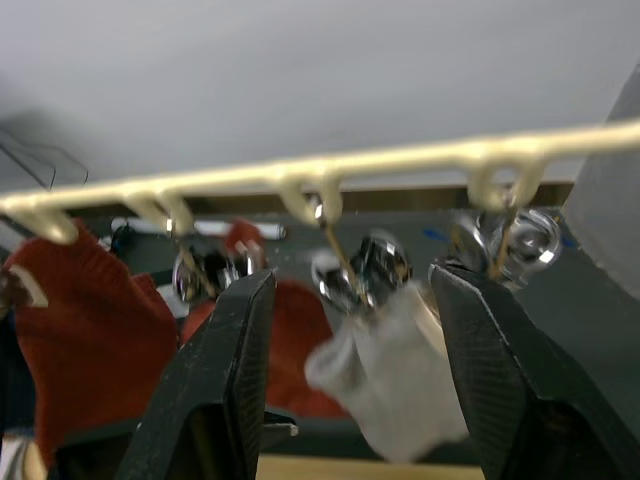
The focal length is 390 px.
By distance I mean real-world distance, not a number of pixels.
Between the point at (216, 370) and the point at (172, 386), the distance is 0.7 cm.
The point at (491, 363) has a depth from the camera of 6.9 cm.
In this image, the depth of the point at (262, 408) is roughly 7.9 cm.
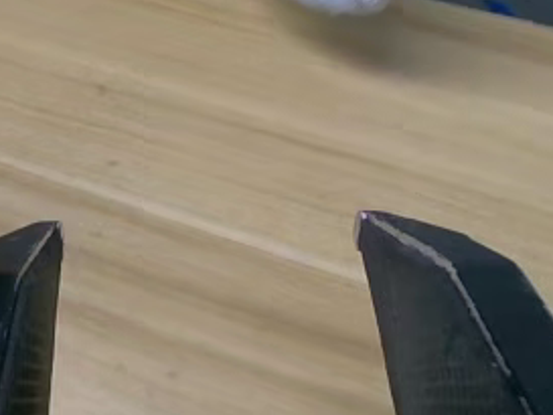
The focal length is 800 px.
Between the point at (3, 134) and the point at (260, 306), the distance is 11.6 cm.
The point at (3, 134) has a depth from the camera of 28.5 cm.
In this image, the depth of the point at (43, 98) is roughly 29.4 cm.
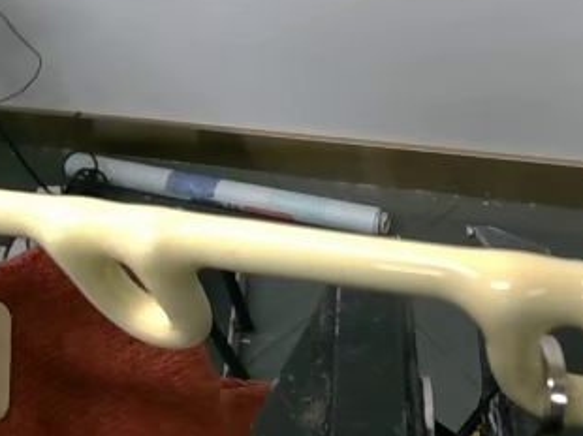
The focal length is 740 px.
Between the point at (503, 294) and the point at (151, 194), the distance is 118.2 cm.
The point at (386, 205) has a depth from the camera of 110.0 cm.
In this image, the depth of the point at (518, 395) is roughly 6.8 cm.
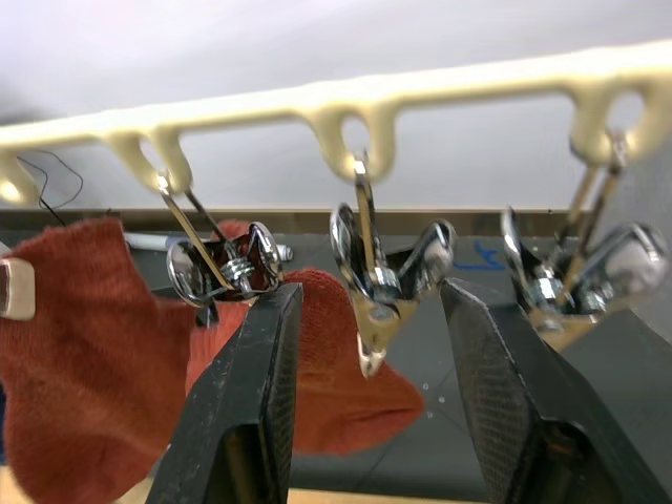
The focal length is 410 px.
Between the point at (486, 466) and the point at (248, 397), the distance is 4.7 cm.
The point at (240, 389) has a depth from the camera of 6.3 cm.
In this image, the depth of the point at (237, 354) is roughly 7.0 cm.
